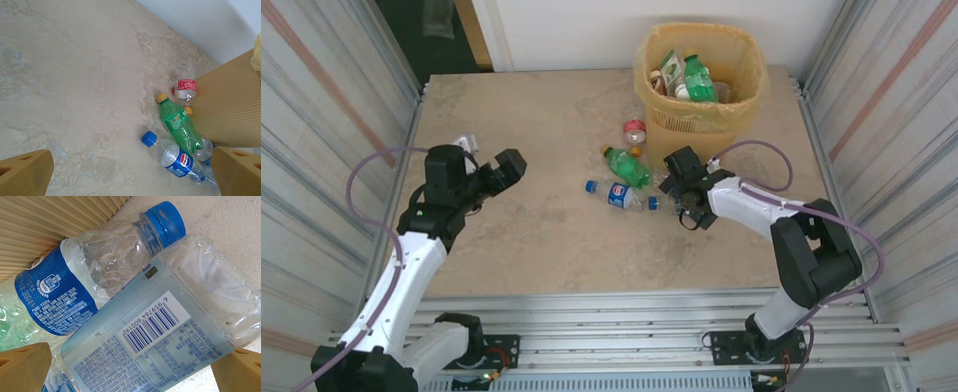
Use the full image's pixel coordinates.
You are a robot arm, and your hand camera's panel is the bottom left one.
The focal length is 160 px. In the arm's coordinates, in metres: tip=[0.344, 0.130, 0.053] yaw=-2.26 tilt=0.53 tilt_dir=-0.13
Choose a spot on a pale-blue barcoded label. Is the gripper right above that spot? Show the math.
Pale-blue barcoded label: at (163, 330)
Spot straight below the gripper: (130, 351)
Offset right in the picture ≈ 0.021 m
Offset up in the picture ≈ 0.017 m
Picture right, in the arm's axes = (cos(yaw), sin(yaw)) = (cos(-2.26), sin(-2.26)) = (-0.636, -0.772)
Picture up, in the arm's axes = (-sin(yaw), cos(yaw)) = (0.772, -0.636)
Move = offset right × picture right + offset up × picture up = 0.021 × (-0.636, -0.772) + 0.017 × (0.772, -0.636) = (0.000, -0.027) m
Target = tip + move = (0.344, 0.130) + (0.000, -0.027) = (0.344, 0.103) m
Distance to move = √(0.000² + (-0.027)²) = 0.027 m
Lined up (within 0.02 m)? 0.027 ≥ 0.02, so no
